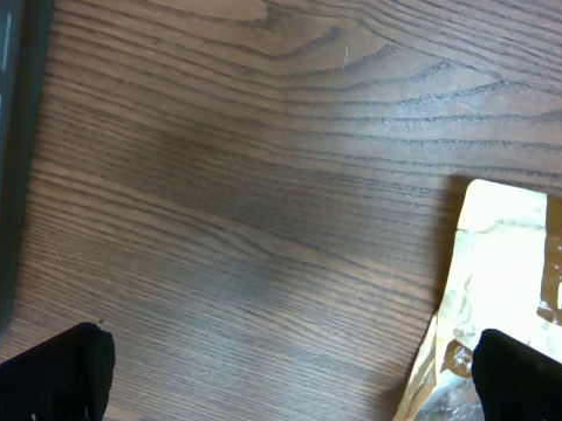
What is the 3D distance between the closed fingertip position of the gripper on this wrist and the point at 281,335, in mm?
162

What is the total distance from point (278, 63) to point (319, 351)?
0.596 feet

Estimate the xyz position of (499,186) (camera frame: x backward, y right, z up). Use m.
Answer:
(-0.196, 0.115, 0.013)

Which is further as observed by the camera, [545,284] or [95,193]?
[95,193]

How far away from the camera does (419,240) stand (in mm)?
227

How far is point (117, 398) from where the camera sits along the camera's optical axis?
274 mm

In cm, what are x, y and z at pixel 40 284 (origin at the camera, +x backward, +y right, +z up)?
(-25.7, -16.2, -5.0)

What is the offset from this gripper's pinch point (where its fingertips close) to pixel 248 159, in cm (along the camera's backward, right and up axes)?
(-13.0, -2.0, 6.4)

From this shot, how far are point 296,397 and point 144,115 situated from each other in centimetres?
20.9

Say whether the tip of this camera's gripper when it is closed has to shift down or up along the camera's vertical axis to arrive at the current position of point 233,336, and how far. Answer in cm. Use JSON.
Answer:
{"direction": "down", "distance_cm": 5.0}

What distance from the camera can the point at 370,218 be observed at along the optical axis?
8.93 inches

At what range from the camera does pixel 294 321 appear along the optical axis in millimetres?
247

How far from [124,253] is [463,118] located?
220mm

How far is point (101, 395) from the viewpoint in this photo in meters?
0.096

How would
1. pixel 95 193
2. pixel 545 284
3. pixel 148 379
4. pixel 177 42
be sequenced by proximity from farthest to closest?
pixel 148 379 > pixel 95 193 > pixel 177 42 > pixel 545 284

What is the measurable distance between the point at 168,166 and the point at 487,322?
203 mm

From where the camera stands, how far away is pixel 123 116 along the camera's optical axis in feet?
0.742

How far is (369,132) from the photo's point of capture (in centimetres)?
21.6

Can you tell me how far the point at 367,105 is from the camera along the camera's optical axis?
21.2 cm

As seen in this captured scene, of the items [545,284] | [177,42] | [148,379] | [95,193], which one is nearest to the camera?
[545,284]

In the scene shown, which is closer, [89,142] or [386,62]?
[386,62]

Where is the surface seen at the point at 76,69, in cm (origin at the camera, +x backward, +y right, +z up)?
(-22.2, -11.9, 8.2)

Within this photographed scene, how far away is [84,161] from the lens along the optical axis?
0.235 meters

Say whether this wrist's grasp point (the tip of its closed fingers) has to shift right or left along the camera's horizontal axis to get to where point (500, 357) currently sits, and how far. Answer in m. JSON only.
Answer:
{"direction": "right", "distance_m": 0.048}

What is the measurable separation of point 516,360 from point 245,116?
18.0cm

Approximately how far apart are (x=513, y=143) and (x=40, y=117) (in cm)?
27.7
